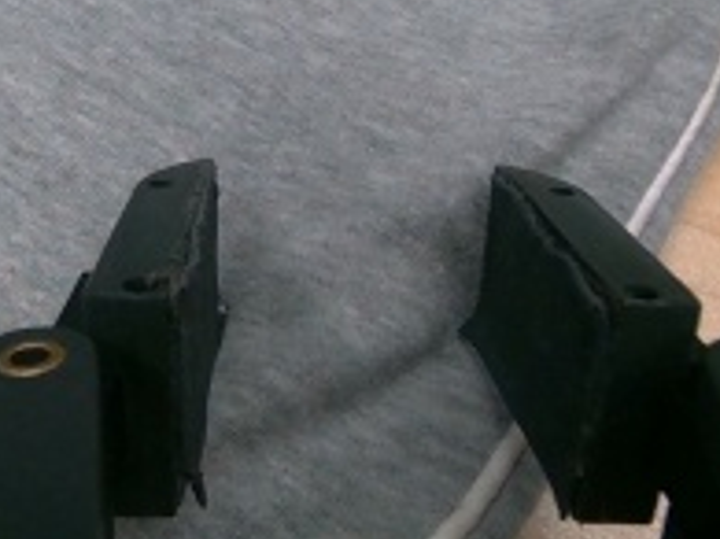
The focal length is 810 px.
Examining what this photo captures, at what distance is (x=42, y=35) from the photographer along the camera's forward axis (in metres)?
0.116

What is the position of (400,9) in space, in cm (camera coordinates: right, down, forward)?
(0.6, -4.0, 12.1)

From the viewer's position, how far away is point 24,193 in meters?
0.102

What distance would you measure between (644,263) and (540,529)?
3.5cm

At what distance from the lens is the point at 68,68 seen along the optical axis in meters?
0.113

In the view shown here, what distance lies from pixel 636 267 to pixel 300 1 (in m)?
0.069

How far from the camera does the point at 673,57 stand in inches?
4.56

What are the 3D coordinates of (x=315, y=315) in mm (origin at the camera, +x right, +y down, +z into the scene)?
(-5, 5, 97)

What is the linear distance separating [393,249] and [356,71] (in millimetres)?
29

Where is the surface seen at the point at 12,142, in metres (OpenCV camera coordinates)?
(-0.048, -0.017, 0.106)

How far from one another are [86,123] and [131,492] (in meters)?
0.057

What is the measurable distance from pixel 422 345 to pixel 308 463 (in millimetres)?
20

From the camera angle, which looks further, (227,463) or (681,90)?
(681,90)

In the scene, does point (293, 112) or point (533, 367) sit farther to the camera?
point (293, 112)

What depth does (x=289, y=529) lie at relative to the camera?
0.283ft

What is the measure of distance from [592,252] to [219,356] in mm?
43

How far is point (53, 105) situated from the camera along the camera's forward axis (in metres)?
0.109

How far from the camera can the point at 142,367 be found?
70 millimetres

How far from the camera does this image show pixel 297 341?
3.75 inches

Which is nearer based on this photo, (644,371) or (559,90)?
(644,371)

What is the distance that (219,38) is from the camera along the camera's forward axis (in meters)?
0.116
